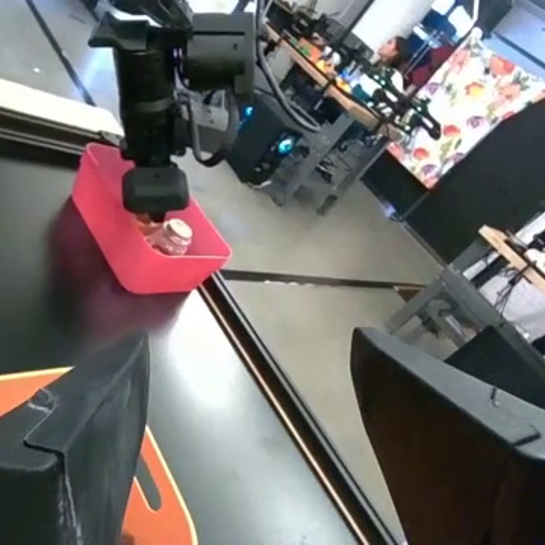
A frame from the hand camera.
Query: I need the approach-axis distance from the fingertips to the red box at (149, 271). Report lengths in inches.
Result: Approximately 15.3 in.
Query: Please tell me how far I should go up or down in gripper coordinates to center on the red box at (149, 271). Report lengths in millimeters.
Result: Down: 130 mm.
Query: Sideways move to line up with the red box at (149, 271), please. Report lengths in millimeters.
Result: Left: 85 mm.
